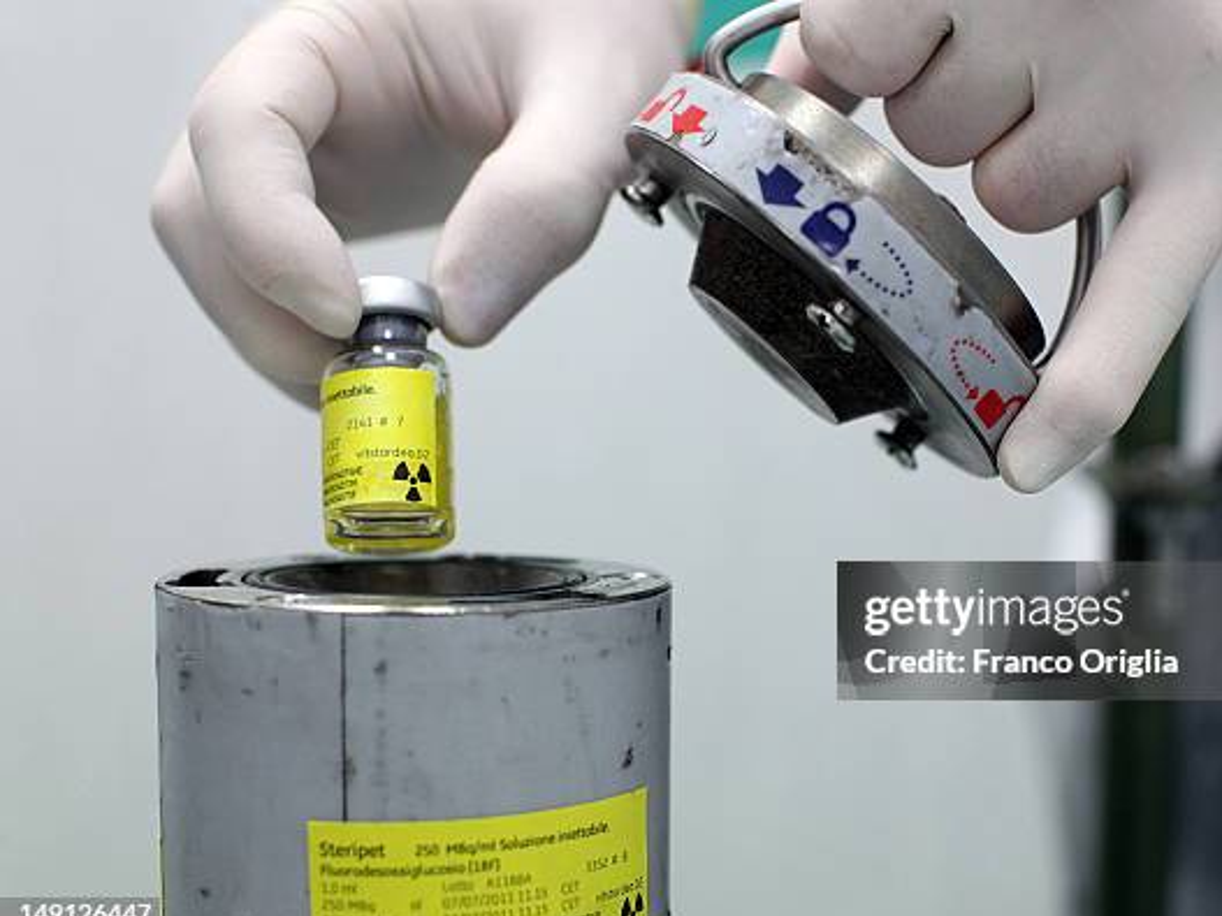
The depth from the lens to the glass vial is 36.3 centimetres.
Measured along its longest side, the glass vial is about 5.4 centimetres.
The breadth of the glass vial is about 2.5 centimetres.
